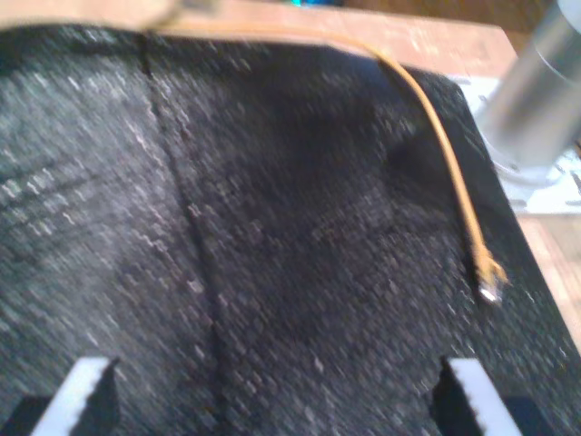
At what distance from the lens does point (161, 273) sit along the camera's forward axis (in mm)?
328

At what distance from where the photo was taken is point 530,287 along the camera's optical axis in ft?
1.315

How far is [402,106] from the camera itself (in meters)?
0.464

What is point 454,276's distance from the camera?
38.4 centimetres

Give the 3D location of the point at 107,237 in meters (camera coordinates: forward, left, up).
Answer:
(0.333, 0.110, -0.009)

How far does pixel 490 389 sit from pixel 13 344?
257 mm

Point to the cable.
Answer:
[444, 136]

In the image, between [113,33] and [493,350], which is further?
[113,33]

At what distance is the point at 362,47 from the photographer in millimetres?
520

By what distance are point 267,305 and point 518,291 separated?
18.5cm

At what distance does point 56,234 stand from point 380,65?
0.305 m

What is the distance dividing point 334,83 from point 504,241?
18.3 centimetres

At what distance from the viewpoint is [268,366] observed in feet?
1.037

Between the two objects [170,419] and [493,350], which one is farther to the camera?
[493,350]

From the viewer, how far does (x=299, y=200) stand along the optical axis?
384 millimetres

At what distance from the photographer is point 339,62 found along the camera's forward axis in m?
0.473

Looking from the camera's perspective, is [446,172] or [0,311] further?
[446,172]

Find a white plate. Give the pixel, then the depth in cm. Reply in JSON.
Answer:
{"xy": [526, 196], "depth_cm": 53.9}

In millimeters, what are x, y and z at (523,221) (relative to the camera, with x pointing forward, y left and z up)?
(522, -217, 1)
